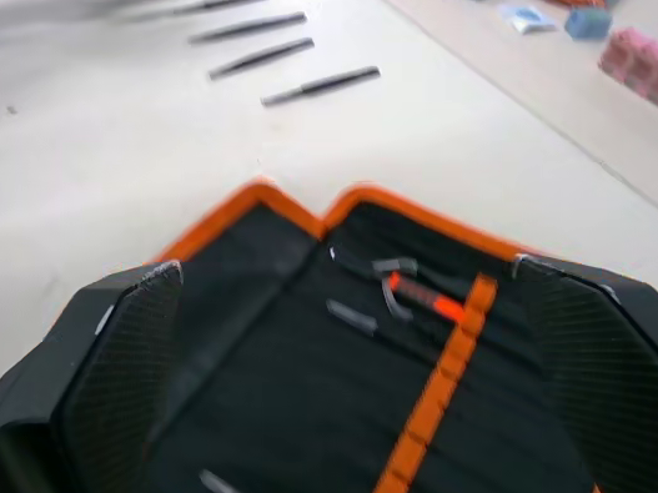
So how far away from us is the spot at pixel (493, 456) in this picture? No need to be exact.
around 7 in
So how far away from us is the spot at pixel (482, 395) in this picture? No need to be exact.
around 8 in
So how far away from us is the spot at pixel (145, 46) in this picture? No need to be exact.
around 15 in
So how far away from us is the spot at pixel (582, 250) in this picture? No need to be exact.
around 10 in
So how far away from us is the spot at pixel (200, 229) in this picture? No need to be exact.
around 10 in
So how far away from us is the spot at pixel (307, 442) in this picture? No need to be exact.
around 7 in
